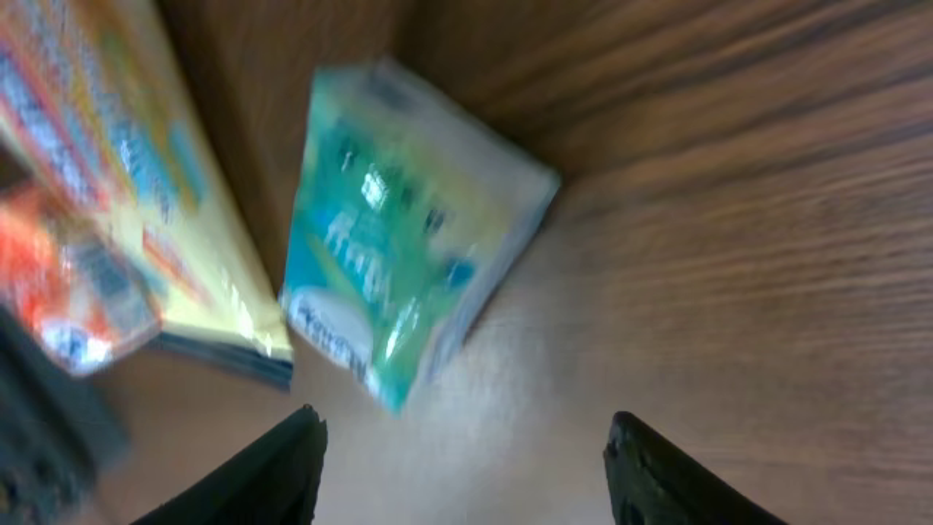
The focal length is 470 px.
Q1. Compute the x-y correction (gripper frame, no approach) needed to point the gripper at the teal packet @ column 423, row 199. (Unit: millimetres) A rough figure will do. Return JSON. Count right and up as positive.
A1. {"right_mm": -7, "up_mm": 44}

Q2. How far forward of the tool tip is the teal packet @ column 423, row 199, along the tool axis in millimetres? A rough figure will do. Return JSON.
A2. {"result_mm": 15}

